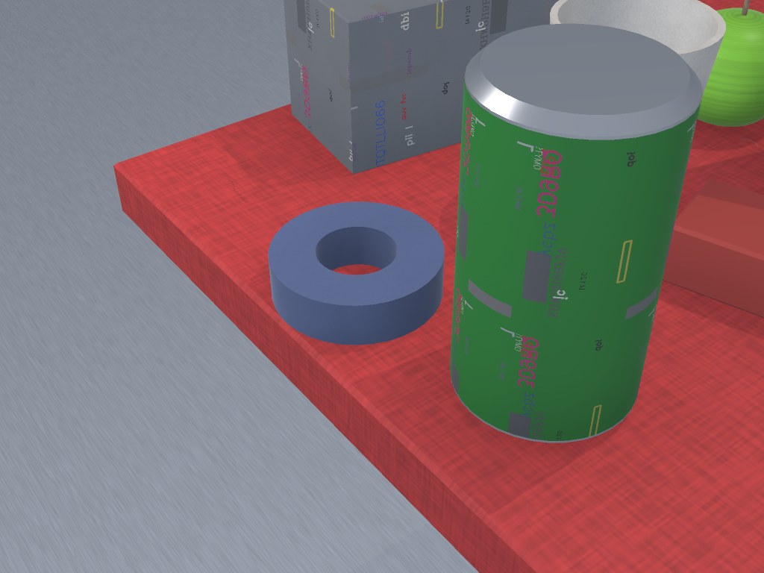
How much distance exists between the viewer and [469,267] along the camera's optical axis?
29.9 centimetres

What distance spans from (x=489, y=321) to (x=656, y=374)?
0.280 feet

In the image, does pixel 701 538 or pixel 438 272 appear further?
pixel 438 272

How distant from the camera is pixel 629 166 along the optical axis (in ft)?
0.839

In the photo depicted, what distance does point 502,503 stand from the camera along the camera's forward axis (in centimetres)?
30.5

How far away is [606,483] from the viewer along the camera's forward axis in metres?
0.311

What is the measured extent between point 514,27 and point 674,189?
8.24 inches

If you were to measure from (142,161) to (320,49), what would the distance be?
10.2 centimetres

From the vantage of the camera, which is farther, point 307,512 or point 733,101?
point 307,512

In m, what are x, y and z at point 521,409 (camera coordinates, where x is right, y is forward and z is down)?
(0.045, 0.313, 0.039)

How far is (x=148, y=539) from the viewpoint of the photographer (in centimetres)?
130.9

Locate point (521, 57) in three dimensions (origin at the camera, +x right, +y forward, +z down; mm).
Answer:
(40, 277, -65)

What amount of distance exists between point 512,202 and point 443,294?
0.398 feet

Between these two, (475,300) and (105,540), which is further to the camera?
(105,540)

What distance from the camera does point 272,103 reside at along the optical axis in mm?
2289

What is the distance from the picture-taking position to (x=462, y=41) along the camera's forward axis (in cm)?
44.8

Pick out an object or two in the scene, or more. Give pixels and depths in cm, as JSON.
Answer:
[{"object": "can", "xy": [565, 224], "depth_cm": 26.7}]

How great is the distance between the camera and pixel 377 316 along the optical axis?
357 mm
